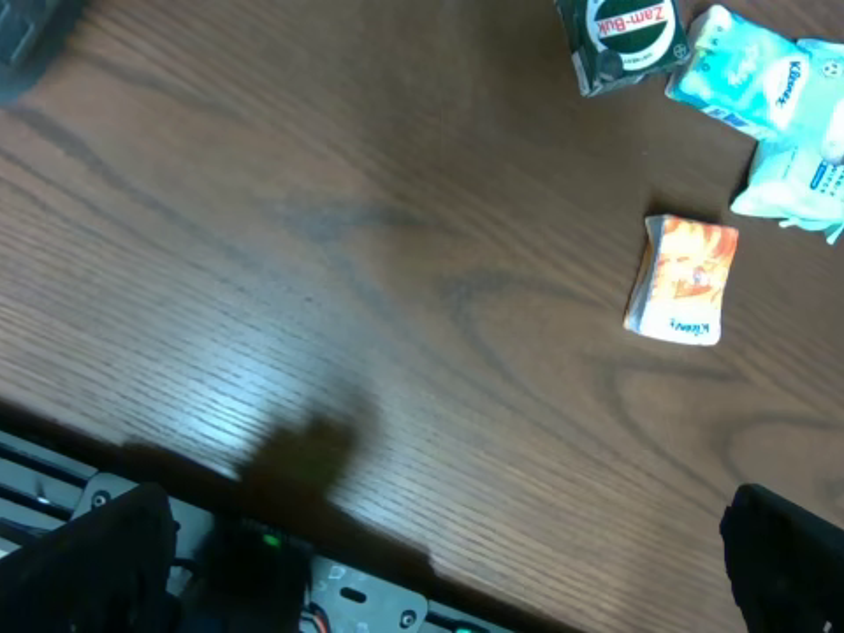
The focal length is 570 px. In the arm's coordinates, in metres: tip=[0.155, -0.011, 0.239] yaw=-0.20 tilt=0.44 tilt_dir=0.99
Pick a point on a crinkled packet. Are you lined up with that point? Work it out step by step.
Crinkled packet: pixel (691, 248)
Going straight down, the gripper lands at: (369, 351)
Error right in the picture ≈ 0.187 m
Error up in the picture ≈ 0.063 m
Picture right, in the arm's axes = (cos(yaw), sin(yaw)) = (cos(-0.20), sin(-0.20)) = (0.980, -0.199)
Picture up, in the arm's axes = (-sin(yaw), cos(yaw)) = (0.199, 0.980)
Move = error right × picture right + error up × picture up = 0.187 × (0.980, -0.199) + 0.063 × (0.199, 0.980) = (0.196, 0.025) m
Goal = tip + move = (0.155, -0.011) + (0.196, 0.025) = (0.351, 0.014) m
Length of the move = √(0.196² + 0.025²) = 0.198 m
Lined up (within 0.02 m)? 0.198 ≥ 0.02, so no
